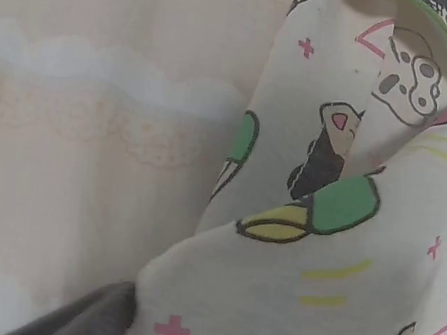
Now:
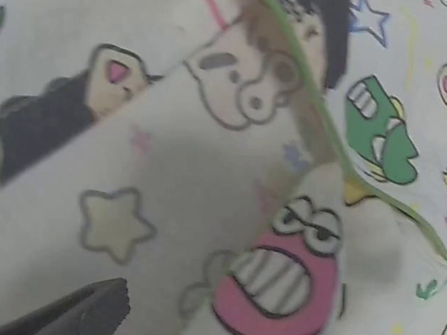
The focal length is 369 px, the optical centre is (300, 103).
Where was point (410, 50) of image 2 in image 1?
out of view
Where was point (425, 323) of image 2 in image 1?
out of view
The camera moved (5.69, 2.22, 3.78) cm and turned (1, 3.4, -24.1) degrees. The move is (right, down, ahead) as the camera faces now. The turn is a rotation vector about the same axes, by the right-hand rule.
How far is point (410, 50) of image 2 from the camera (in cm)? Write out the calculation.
Same point in image 1: out of view, so can't triangulate
Depth ≈ 17.5 cm
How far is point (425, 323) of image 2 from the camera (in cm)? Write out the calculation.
Same point in image 1: out of view, so can't triangulate
Depth ≈ 14.7 cm
